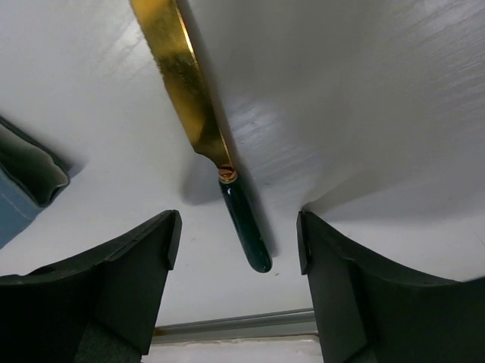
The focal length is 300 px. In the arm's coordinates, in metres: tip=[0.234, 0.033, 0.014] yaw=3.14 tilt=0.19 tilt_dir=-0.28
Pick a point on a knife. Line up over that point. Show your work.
Knife: at (190, 91)
Where the gripper would land: (237, 217)
Error right in the image ≈ -0.014 m
Error up in the image ≈ 0.068 m
Image right, in the arm's axes = (cos(yaw), sin(yaw)) = (cos(3.14), sin(3.14)) = (-1.000, 0.002)
Image up, in the arm's axes = (-sin(yaw), cos(yaw)) = (-0.002, -1.000)
Move = error right * image right + error up * image up = -0.014 * (-1.000, 0.002) + 0.068 * (-0.002, -1.000) = (0.014, -0.068) m
New position = tip + move = (0.234, 0.033) + (0.014, -0.068) = (0.248, -0.035) m
Distance to move = sqrt(0.014^2 + (-0.068)^2) = 0.069 m
Lined up before moving (within 0.02 m)? 0.069 >= 0.02, so no
